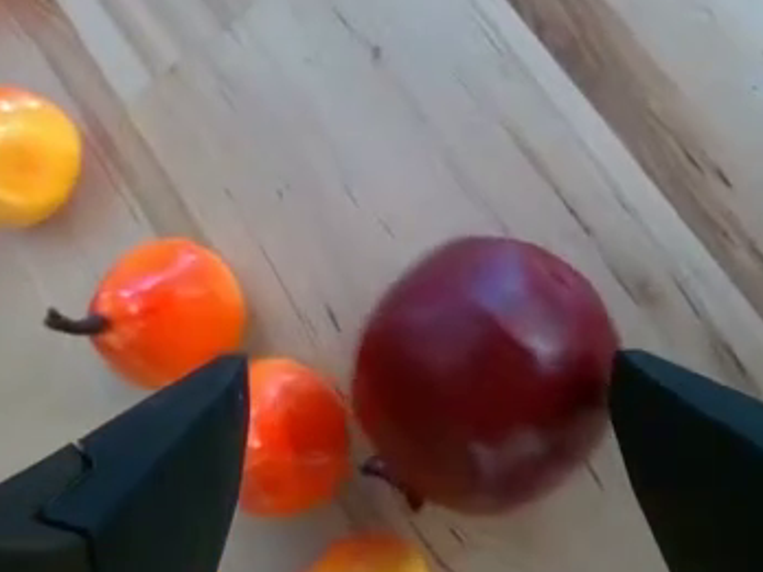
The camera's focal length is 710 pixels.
Operator: Is my end effector aligned on the orange fruit located at (3, 145) inside 38 mm? Reply YES or NO.
Robot: NO
Operator: Range to the orange fruit located at (3, 145)?
Robot: I'd say 152 mm.
Operator: With depth held fixed, what translation aligns the gripper with the dark red pomegranate?
Robot: Approximately 7 mm right and 2 mm up.
